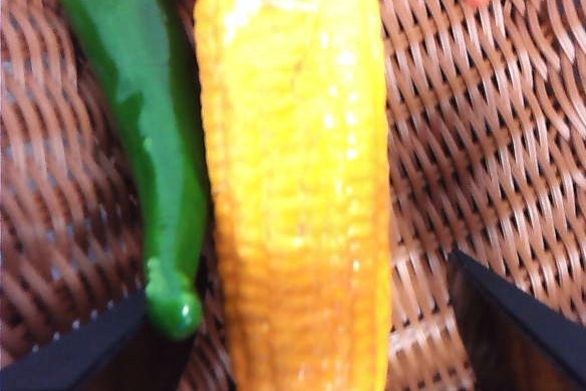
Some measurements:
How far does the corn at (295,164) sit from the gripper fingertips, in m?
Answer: 0.036
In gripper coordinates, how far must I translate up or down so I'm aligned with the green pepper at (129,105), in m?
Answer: up 0.042
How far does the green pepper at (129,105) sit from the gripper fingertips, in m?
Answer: 0.066
